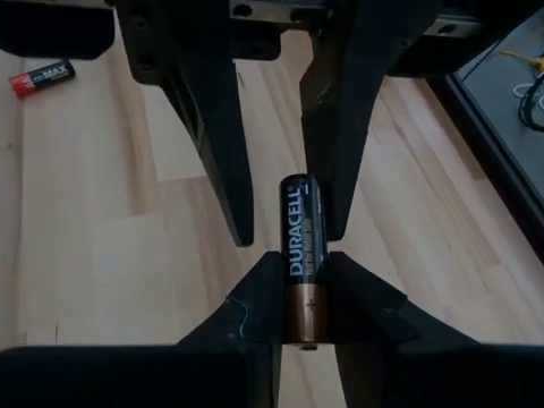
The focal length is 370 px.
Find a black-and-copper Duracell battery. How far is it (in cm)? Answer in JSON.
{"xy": [304, 251], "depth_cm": 10.0}
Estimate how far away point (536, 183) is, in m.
1.539
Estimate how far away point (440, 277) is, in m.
0.282
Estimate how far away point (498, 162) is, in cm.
33.3
